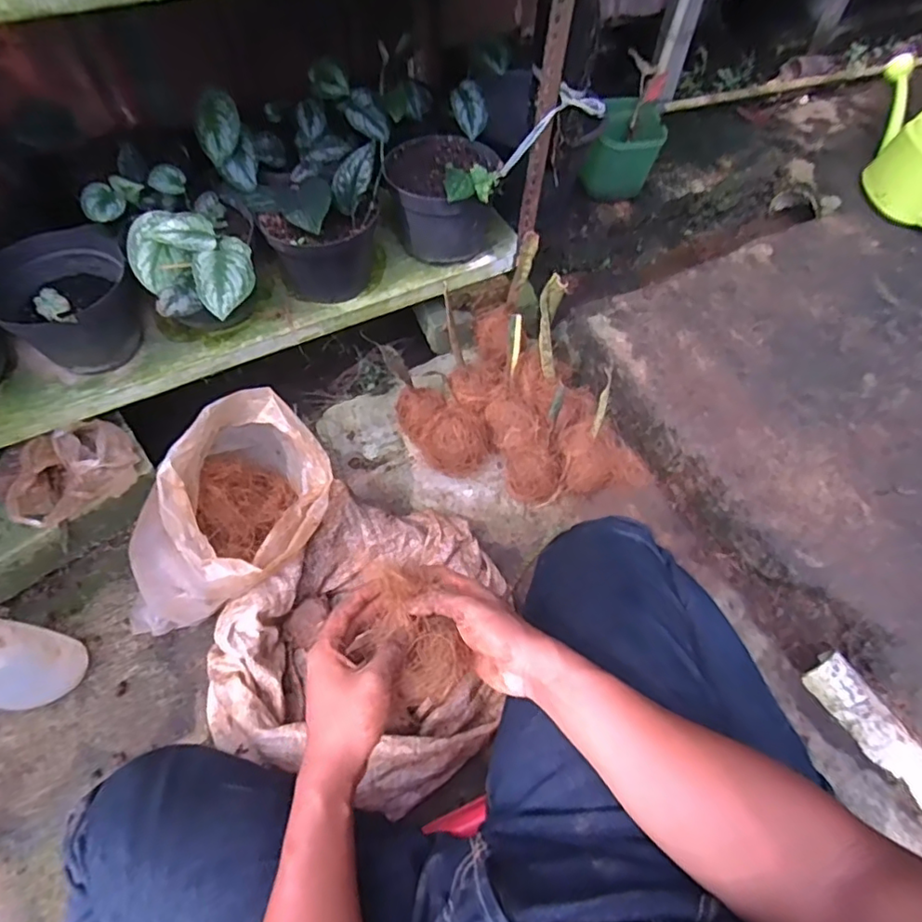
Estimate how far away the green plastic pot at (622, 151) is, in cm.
128.1
